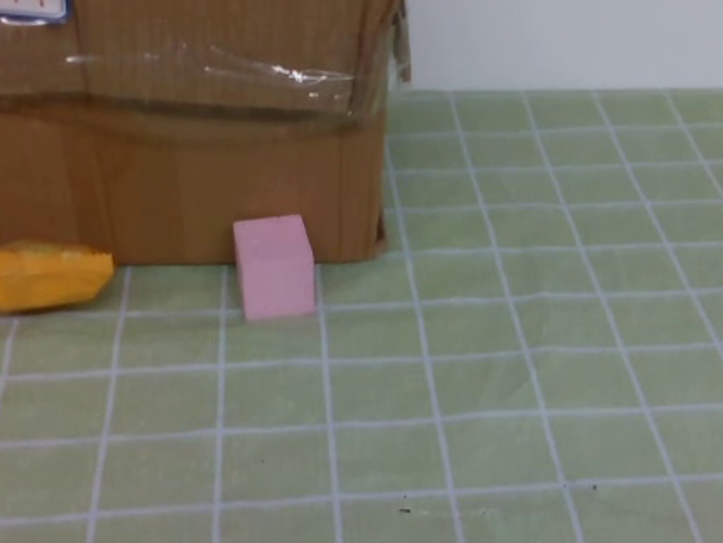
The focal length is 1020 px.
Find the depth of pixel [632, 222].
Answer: approximately 23.6 inches
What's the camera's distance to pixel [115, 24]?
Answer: approximately 17.5 inches
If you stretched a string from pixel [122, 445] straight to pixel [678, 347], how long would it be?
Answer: approximately 10.9 inches
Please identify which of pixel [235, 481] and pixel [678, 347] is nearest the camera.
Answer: pixel [235, 481]
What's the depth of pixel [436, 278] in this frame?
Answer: approximately 21.7 inches
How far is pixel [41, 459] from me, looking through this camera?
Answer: approximately 17.5 inches
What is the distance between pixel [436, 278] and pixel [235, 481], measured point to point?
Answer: approximately 6.7 inches
